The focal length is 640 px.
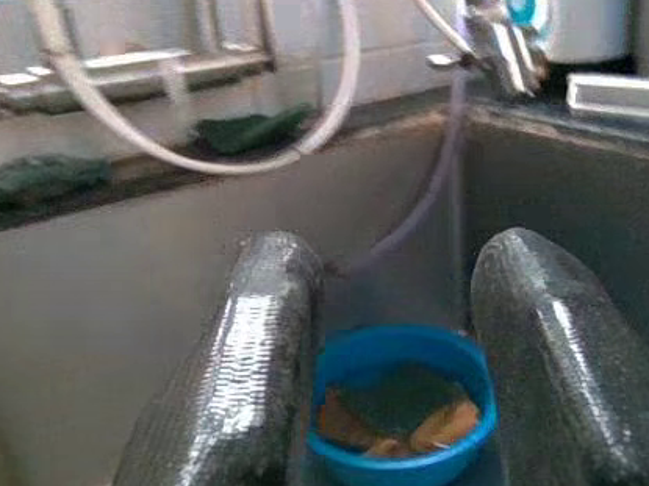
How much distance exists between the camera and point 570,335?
0.221 ft

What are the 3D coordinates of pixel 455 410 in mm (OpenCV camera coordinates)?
(100, 128, 477)

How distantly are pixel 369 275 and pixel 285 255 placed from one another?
448 mm

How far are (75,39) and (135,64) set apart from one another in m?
0.038

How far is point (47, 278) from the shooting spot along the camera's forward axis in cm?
40.6

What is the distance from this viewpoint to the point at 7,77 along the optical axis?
0.392 m

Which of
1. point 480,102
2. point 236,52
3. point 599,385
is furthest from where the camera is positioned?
point 480,102

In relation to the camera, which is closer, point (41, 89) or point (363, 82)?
point (41, 89)

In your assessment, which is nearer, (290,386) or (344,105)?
(290,386)

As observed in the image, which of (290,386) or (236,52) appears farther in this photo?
(236,52)

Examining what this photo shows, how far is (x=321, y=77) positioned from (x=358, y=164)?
79 millimetres

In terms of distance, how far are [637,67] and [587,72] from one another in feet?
0.132

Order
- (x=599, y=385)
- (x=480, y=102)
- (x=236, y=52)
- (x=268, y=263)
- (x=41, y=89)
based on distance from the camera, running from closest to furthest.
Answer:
(x=599, y=385), (x=268, y=263), (x=41, y=89), (x=236, y=52), (x=480, y=102)

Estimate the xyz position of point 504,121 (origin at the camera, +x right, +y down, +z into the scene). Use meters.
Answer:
(0.141, -0.096, 0.483)

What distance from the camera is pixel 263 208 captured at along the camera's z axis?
467mm

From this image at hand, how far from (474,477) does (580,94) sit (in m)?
0.287

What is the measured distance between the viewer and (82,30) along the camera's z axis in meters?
0.430

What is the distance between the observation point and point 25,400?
0.419 meters

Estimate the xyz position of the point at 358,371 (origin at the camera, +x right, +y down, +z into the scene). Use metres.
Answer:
(0.028, 0.105, 0.513)

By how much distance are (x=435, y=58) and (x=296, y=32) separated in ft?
0.577

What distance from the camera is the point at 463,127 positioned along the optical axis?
0.521m

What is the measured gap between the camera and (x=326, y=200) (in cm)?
49.1

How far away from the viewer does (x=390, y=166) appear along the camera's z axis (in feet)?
1.677
